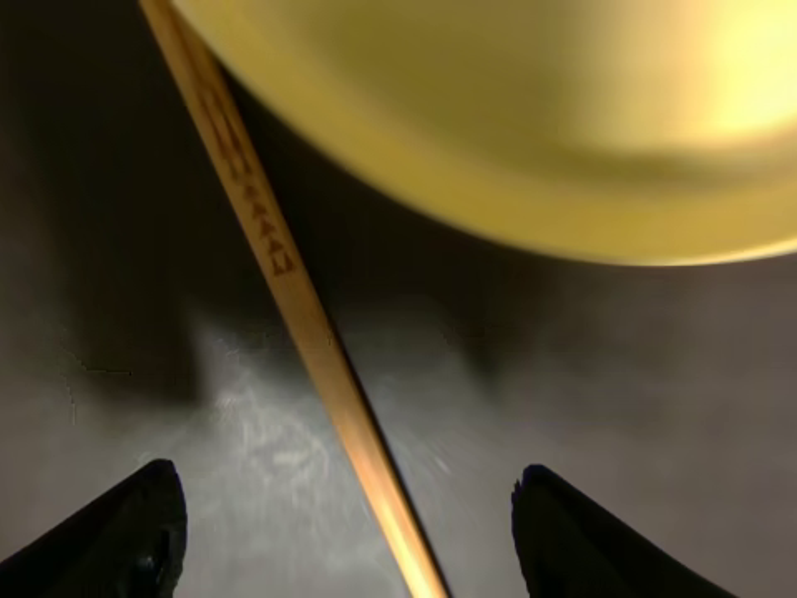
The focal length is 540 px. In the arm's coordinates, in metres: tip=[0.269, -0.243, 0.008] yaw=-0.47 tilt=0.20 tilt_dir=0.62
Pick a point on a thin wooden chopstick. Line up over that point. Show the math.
Thin wooden chopstick: at (288, 291)
Going straight down, the gripper lands at: (337, 442)
Offset right in the image ≈ -0.010 m
Offset up in the image ≈ 0.033 m
Image right, in the arm's axes = (cos(yaw), sin(yaw)) = (cos(-0.47), sin(-0.47)) = (0.892, -0.453)
Image up, in the arm's axes = (-sin(yaw), cos(yaw)) = (0.453, 0.892)
Move = offset right · image right + offset up · image up = -0.010 · (0.892, -0.453) + 0.033 · (0.453, 0.892) = (0.006, 0.034) m
New position = tip + move = (0.269, -0.243) + (0.006, 0.034) = (0.275, -0.209) m
Distance to move = √(0.006² + 0.034²) = 0.035 m
Lined up already (within 0.02 m)? 0.035 ≥ 0.02, so no
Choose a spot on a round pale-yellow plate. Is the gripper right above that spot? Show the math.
Round pale-yellow plate: at (563, 115)
Going straight down, the gripper lands at: (337, 442)
Offset right in the image ≈ 0.038 m
Offset up in the image ≈ 0.064 m
Image right, in the arm's axes = (cos(yaw), sin(yaw)) = (cos(-0.47), sin(-0.47)) = (0.892, -0.453)
Image up, in the arm's axes = (-sin(yaw), cos(yaw)) = (0.453, 0.892)
Move = offset right · image right + offset up · image up = 0.038 · (0.892, -0.453) + 0.064 · (0.453, 0.892) = (0.063, 0.040) m
New position = tip + move = (0.269, -0.243) + (0.063, 0.040) = (0.332, -0.203) m
Distance to move = √(0.063² + 0.040²) = 0.075 m
Lined up (within 0.02 m)? 0.075 ≥ 0.02, so no
